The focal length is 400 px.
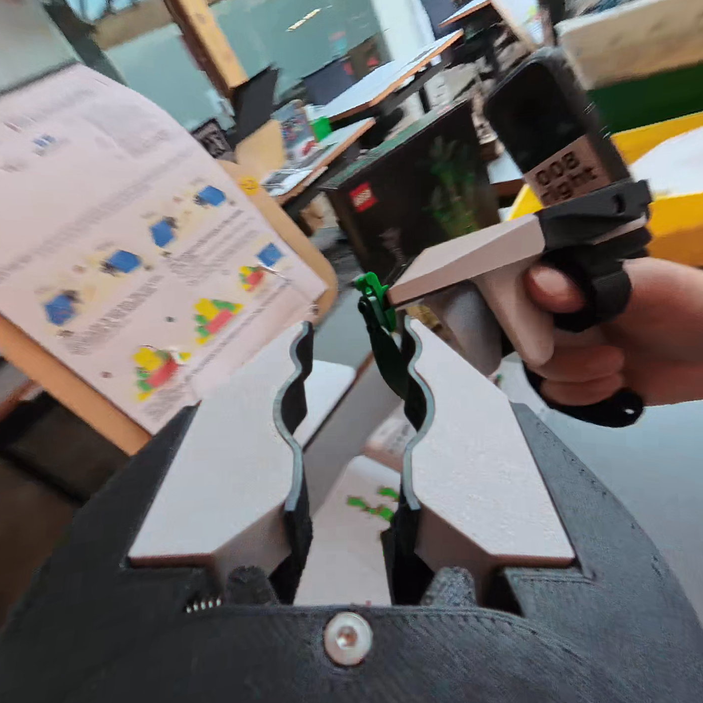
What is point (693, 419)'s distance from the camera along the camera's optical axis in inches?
13.93

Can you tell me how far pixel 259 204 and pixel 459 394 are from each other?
50.2 centimetres

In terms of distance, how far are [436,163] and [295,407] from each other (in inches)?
17.90

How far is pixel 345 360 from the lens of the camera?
2.190 feet

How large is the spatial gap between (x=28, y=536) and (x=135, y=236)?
8.027 ft

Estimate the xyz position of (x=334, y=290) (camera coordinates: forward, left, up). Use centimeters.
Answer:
(56.6, 2.3, 8.5)

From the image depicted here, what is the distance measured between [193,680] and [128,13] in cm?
498.9

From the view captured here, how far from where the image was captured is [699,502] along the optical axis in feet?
1.01

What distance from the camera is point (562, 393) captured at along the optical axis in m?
0.20

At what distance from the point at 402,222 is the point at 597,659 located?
480mm

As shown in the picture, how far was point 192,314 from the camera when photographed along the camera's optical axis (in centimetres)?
47.1

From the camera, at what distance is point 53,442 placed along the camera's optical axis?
279.7 centimetres

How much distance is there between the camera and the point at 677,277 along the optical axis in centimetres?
16.8

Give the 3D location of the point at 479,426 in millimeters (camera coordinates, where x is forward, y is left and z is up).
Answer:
(86, -28, -16)

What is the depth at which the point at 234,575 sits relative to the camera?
6.0cm

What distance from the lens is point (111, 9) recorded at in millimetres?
3512

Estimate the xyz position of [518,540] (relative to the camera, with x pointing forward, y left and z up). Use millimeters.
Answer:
(64, -27, -31)
